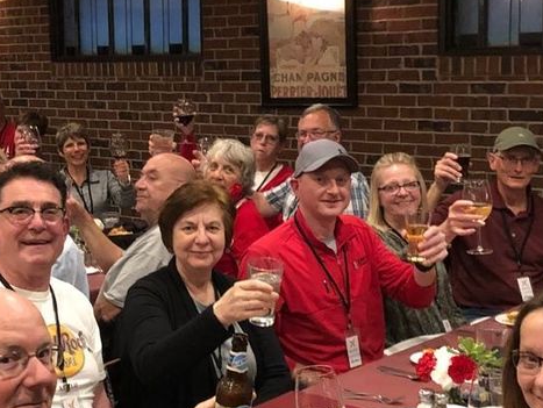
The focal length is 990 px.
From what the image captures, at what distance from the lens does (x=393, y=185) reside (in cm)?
415

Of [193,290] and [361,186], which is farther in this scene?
[361,186]

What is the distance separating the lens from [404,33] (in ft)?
21.7

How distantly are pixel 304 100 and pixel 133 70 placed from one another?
68.5 inches

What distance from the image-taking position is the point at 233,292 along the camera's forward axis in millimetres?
2397

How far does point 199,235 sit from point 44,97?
617 centimetres

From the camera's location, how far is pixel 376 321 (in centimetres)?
361

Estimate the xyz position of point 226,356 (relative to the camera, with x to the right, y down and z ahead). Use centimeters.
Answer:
(-14, 45, 292)

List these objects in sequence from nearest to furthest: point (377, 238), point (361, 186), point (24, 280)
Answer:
1. point (24, 280)
2. point (377, 238)
3. point (361, 186)

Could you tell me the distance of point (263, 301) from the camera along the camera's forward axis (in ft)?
7.77

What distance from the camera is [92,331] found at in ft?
9.14

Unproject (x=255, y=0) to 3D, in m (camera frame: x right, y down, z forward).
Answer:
(-0.13, -1.49, 7.27)

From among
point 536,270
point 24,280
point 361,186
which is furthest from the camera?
point 361,186

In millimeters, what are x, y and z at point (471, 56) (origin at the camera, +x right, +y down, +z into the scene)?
(1246, -927, 6364)

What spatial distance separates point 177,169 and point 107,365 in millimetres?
963

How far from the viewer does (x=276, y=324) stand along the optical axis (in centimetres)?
345

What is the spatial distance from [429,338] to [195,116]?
14.4ft

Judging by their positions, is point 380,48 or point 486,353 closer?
point 486,353

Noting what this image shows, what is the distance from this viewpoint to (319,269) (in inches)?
136

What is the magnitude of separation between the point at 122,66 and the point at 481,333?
5.81 m

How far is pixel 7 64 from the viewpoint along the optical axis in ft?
29.5

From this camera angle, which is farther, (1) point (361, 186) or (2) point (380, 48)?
(2) point (380, 48)

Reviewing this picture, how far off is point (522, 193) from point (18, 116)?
560 centimetres
